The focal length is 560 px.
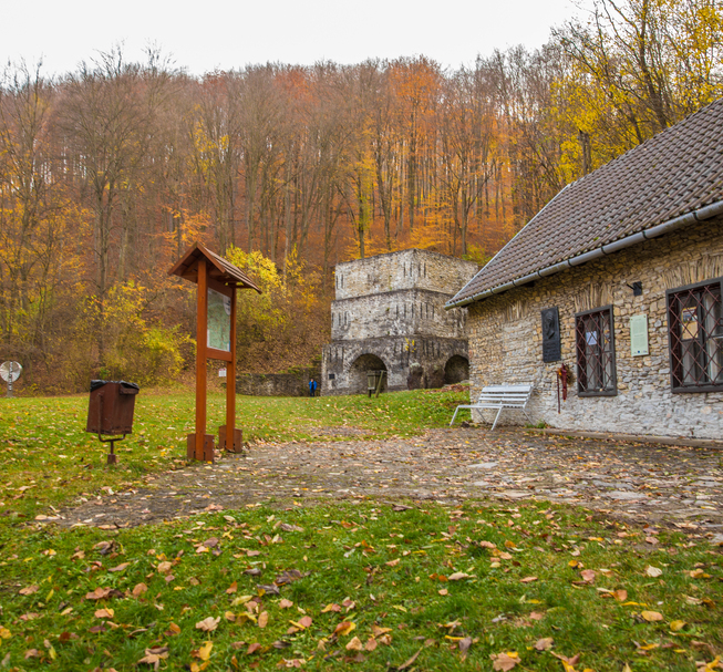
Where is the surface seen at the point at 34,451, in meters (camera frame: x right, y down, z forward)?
(-4.38, 1.54, 7.44)

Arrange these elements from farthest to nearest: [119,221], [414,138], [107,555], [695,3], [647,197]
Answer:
[414,138] → [119,221] → [695,3] → [647,197] → [107,555]

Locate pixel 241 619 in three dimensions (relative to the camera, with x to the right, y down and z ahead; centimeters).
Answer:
(-61, 145, 283)

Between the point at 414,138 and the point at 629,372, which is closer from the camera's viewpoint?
the point at 629,372

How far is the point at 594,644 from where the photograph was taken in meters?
2.44

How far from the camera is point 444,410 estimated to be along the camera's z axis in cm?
1598

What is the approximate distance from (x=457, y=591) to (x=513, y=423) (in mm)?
10277

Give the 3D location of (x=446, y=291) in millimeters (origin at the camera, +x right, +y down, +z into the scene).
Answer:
(4839, -2514, 31516)

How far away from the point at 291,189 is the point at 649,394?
2961 cm

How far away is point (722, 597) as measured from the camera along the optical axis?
108 inches

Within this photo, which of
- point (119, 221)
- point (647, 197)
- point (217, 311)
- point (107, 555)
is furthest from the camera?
point (119, 221)

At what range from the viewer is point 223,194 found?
32.2 meters

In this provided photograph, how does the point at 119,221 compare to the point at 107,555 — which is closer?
the point at 107,555

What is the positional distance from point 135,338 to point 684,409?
2051 cm

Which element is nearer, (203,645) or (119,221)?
(203,645)

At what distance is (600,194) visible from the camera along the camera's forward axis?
1207 cm

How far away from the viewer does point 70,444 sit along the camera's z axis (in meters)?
8.19

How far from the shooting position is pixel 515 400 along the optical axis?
12.4 metres

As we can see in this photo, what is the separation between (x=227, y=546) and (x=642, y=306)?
8136 mm

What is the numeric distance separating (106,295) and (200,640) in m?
23.5

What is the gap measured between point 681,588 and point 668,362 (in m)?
6.85

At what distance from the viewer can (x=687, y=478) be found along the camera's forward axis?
5.79 m

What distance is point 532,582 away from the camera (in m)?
3.08
